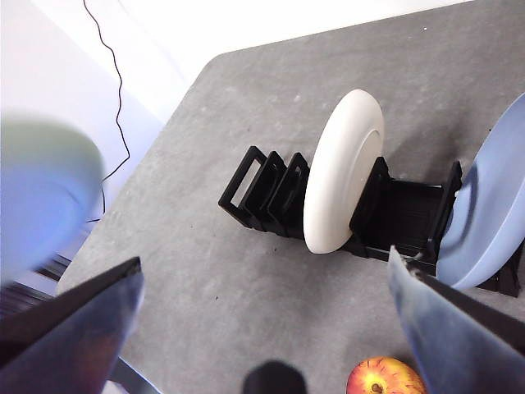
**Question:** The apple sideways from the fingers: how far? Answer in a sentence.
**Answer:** Measured sideways from the fingers, the position of the apple is 106 millimeters right.

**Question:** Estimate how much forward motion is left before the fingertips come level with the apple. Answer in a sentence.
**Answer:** Only counting the approach direction, the apple is forward of the fingertip plane by 155 millimeters.

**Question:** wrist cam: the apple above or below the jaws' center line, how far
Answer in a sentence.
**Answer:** Aligning the fingers with the apple, as seen in the wrist camera, takes a vertical move of 218 millimeters down.

